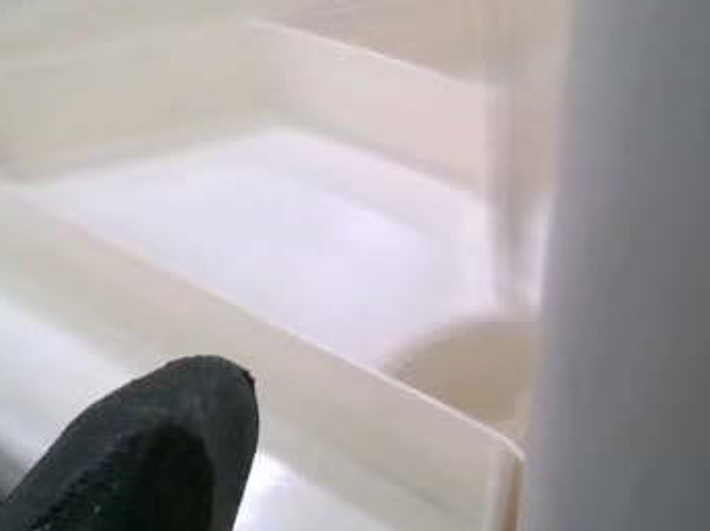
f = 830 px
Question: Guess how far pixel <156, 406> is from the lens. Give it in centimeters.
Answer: About 8 cm

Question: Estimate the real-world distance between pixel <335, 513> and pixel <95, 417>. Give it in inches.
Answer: About 2 in

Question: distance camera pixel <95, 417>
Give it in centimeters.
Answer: About 8 cm

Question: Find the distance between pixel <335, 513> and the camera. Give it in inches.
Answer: About 5 in

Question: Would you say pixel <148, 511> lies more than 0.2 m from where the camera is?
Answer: No

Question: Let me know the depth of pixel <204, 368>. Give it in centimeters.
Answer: About 9 cm

